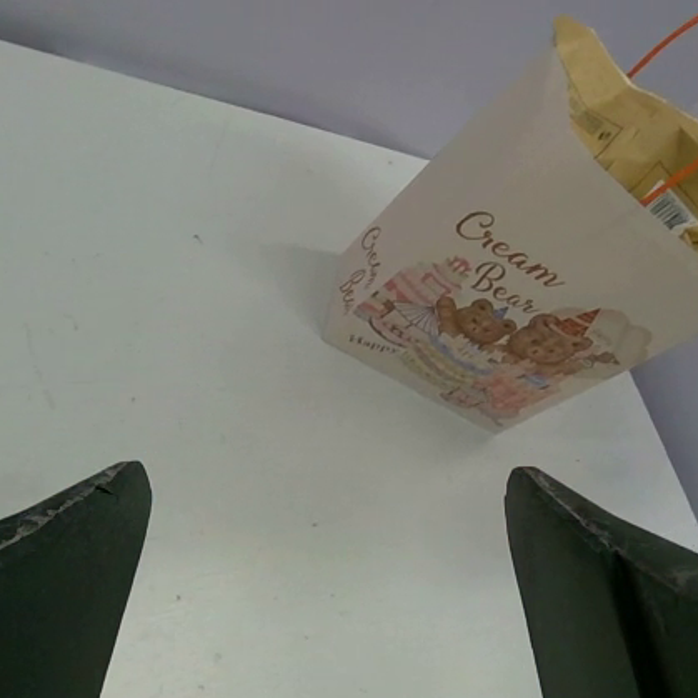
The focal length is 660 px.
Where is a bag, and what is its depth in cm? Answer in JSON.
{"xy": [513, 282], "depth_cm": 47.9}
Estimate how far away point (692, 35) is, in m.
0.729
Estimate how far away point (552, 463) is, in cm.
69.2
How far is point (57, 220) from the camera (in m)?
0.477
